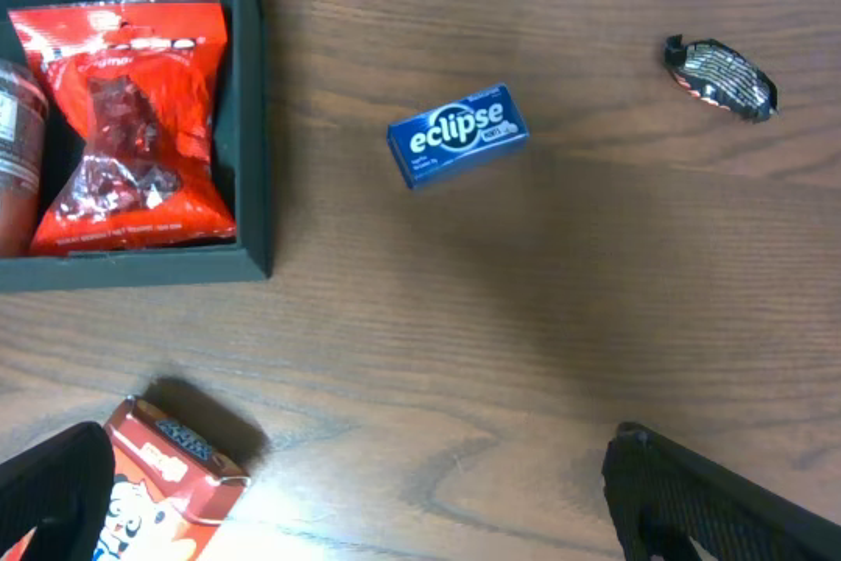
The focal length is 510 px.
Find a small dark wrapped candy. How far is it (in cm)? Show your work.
Location: (720, 77)
Edge pixels: (664, 50), (777, 101)
Size in pixels = √((777 − 664)² + (101 − 50)²) = 124 px
Real size ≈ 7.5 cm
Distance = focal length × real size ÷ size in pixels = 510 × 7.5 ÷ 124 = 30.8 cm
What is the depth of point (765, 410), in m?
0.298
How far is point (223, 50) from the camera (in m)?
0.301
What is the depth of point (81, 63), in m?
0.274
